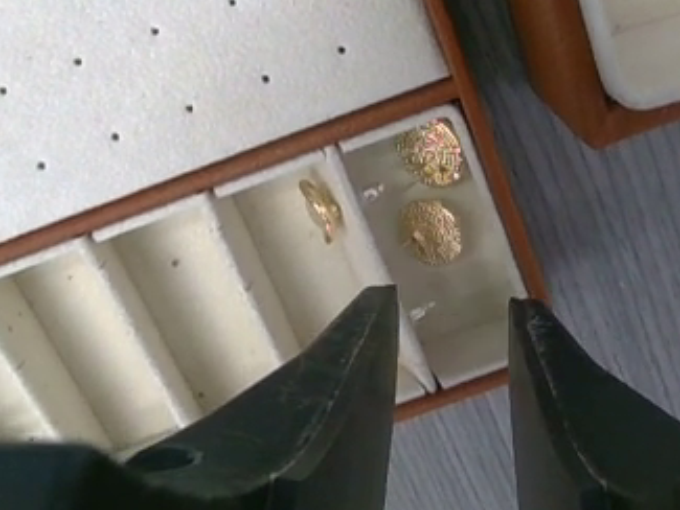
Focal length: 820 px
Give the depth of the surface at (580, 151) relative to the camera. Use centimetres. Round it.
Its depth is about 17 cm.
Is it the case that the surface at (473, 239) is closer to the camera than the surface at (264, 84)?
no
Depth to the surface at (229, 90), please. Use centimetres. Round it.
It's 15 cm away.
Estimate the camera's range to the surface at (130, 28). Use centimetres. Round it.
Roughly 15 cm from the viewpoint.
The surface at (239, 253) — depth in centimetres? Round it.
The camera is 16 cm from the surface at (239, 253).
